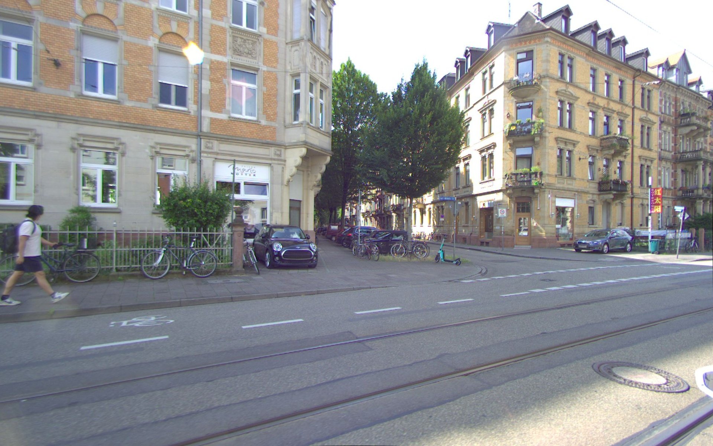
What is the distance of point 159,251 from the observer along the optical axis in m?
9.38

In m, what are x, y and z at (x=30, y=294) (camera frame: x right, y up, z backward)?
(-5.92, -1.20, -6.58)

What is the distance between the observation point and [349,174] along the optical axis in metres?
38.4

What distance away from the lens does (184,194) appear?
11769 mm

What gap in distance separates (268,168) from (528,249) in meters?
17.6

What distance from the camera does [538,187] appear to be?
90.1 ft

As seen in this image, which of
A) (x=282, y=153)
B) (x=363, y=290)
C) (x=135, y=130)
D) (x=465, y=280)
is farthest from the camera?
(x=282, y=153)

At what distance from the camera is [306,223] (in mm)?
19257

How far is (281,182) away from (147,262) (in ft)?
27.8

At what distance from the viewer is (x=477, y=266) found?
47.2 ft

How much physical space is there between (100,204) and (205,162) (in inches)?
162

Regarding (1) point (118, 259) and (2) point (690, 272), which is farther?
(2) point (690, 272)

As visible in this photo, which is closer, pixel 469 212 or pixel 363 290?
pixel 363 290

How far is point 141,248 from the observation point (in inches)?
378

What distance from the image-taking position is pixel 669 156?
38191 millimetres

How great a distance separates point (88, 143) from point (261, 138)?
6.47 metres

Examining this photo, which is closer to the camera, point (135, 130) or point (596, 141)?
point (135, 130)

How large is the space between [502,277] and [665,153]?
130 ft

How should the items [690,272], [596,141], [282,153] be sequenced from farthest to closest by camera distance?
[596,141] > [282,153] > [690,272]

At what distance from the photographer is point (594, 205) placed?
3125cm

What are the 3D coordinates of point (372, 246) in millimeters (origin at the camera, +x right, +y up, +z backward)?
(577, -874, -16179)

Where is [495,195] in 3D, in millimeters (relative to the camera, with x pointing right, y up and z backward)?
(10876, 2298, -29217)

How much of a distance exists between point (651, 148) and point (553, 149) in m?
16.2
